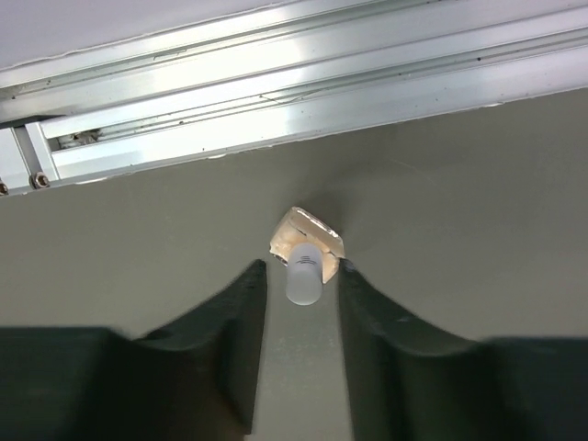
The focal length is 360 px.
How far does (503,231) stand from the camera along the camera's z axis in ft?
0.651

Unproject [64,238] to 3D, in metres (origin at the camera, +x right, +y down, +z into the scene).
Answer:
(-0.142, 0.011, 0.216)

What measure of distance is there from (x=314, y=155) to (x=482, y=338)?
150 millimetres

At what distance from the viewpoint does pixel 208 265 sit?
21.5 cm

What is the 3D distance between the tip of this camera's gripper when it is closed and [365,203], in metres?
0.068

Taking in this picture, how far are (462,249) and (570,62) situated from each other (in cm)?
10.6

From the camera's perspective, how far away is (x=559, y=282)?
0.205 meters

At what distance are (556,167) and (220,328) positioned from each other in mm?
194

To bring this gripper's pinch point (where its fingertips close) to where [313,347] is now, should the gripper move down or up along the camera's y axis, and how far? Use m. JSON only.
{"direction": "down", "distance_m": 0.061}

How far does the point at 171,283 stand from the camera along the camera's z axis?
220mm

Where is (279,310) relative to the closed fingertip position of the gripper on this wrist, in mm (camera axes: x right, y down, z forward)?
(-13, 36, 72)

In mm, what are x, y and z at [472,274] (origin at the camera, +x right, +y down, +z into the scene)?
(101, 31, 207)

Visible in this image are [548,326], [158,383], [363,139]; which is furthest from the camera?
[548,326]

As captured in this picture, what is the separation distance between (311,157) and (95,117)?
0.436 ft

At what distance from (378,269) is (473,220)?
5.9 centimetres

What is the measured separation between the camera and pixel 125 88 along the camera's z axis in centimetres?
20.6

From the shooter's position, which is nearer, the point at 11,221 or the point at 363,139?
the point at 363,139

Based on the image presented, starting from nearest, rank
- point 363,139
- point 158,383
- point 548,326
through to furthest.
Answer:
point 158,383
point 363,139
point 548,326

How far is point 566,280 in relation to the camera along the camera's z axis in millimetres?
204

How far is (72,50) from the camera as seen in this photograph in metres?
0.202

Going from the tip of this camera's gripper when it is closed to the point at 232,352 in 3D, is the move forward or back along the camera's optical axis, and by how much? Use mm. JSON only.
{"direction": "back", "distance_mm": 68}

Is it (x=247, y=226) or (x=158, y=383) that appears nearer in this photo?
(x=158, y=383)

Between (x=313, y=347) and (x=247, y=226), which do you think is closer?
(x=247, y=226)

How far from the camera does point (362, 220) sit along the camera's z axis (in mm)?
201

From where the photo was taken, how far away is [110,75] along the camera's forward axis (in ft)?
0.671

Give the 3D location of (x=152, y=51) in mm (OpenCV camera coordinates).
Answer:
(-82, -95, 200)

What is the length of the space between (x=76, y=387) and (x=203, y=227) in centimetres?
18.0
